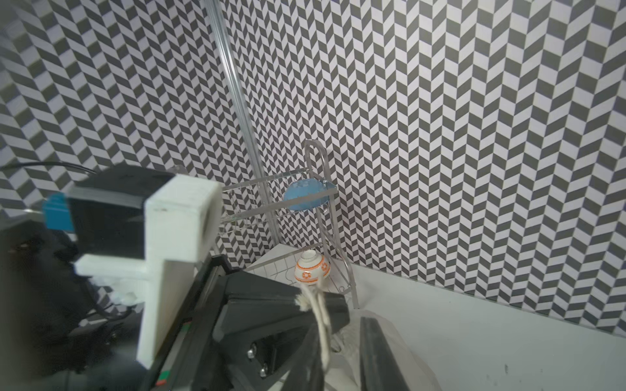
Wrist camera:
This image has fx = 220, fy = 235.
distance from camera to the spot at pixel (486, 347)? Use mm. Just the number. 444
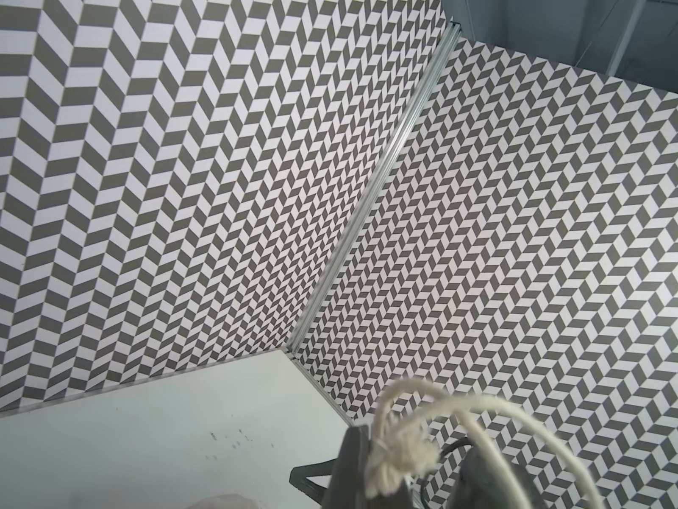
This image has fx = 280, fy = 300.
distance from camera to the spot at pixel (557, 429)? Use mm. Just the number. 580
